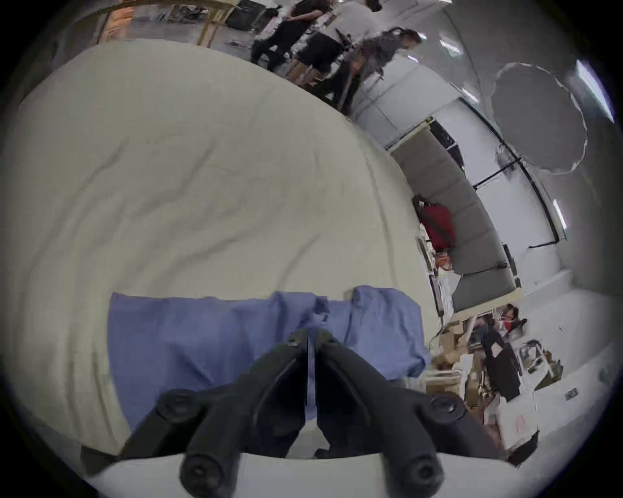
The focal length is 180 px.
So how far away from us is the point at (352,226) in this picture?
Roughly 36.2 cm.
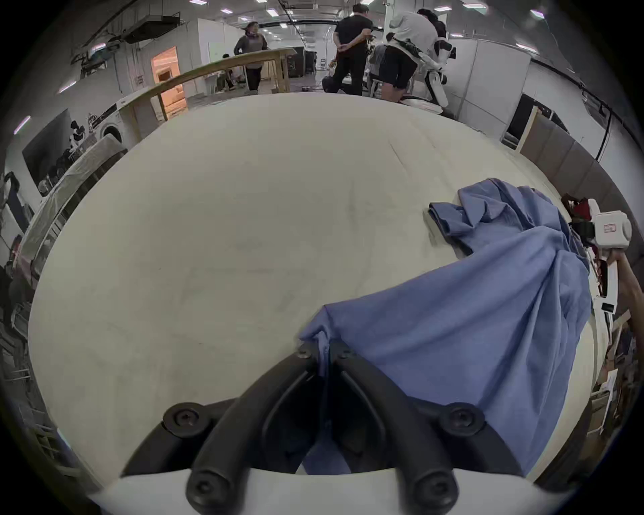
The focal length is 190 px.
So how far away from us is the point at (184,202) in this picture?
Roughly 19.2 cm.
